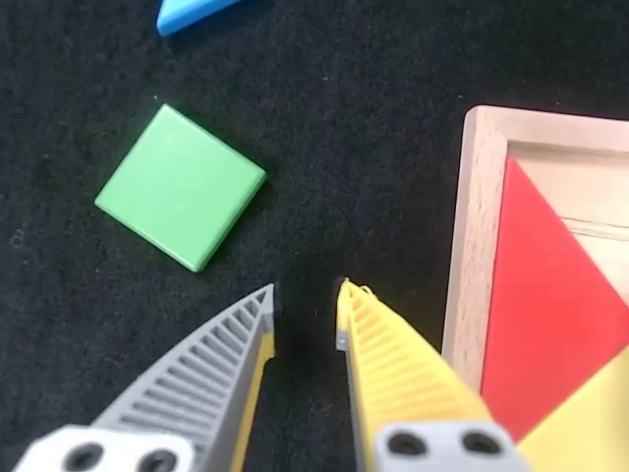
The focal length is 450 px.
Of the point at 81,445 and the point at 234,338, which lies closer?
the point at 81,445

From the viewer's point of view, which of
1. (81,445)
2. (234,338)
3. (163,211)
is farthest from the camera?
(163,211)

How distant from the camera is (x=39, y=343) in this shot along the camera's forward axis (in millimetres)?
131

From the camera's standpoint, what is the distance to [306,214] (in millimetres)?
137

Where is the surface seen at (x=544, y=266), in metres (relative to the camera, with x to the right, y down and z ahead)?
(0.073, 0.011, 0.136)

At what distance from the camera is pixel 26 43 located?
13.2 centimetres

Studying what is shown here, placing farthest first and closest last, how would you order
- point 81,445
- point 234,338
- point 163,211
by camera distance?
1. point 163,211
2. point 234,338
3. point 81,445

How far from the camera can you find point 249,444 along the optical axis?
13.5cm

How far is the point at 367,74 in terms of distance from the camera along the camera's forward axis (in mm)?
139

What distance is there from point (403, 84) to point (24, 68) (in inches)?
4.47

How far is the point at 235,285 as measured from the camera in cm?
13.5

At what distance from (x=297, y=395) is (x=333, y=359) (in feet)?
0.051

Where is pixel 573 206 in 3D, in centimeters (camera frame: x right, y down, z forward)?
(8.5, -0.7, 14.2)

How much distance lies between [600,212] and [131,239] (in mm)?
146

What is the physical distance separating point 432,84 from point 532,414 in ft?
0.345

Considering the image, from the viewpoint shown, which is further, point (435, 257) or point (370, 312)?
point (435, 257)

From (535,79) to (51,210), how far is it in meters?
0.154

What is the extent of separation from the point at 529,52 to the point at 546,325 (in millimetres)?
86

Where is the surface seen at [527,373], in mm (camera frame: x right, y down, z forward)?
(67, 43, 135)

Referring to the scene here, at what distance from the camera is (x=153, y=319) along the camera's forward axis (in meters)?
0.133

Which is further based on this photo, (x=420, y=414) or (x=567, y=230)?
(x=567, y=230)

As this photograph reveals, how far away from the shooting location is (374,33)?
0.457 feet

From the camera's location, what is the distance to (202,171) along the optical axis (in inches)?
4.93
